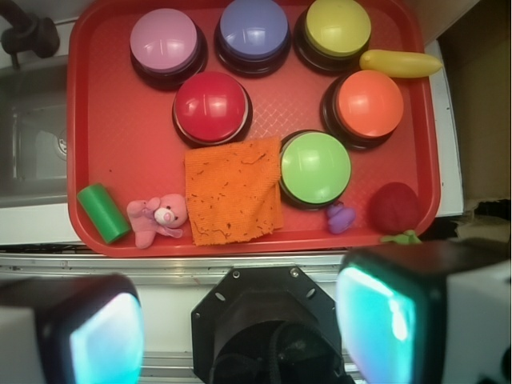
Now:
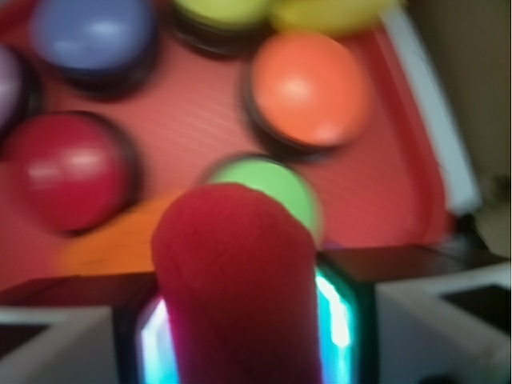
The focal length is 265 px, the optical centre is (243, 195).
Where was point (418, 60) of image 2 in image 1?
[447, 111]
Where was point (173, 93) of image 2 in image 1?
[284, 84]
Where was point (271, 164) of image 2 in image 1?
[335, 141]
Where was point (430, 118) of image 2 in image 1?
[445, 151]
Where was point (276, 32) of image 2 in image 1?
[358, 66]
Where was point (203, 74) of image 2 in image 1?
[305, 78]
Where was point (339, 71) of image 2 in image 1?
[391, 100]
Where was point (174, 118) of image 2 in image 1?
[280, 99]
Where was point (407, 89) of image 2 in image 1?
[433, 125]
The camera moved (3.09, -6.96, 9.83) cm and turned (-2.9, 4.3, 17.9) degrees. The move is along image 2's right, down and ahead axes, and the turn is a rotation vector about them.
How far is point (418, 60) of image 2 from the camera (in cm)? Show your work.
Same point in image 1: (447, 111)
Lens distortion: too large to triangulate
Depth ≈ 20.3 cm
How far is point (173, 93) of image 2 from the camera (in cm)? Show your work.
Same point in image 1: (284, 84)
Lens distortion: small
Without the rotation = (284, 84) rotated by (2.9, -4.3, -17.9) degrees = (226, 64)
Disparity in x = 226 - 173 = 53 px
Pixels from centre = 226 - 243 = -17 px
Depth = (focal length * move right - pixels from centre * move ahead) / disparity = (265 * 3.09 - (-17) * 9.83) / 53 = (818.85 - (-167.11)) / 53 = 985.96 / 53 = 18.6 cm
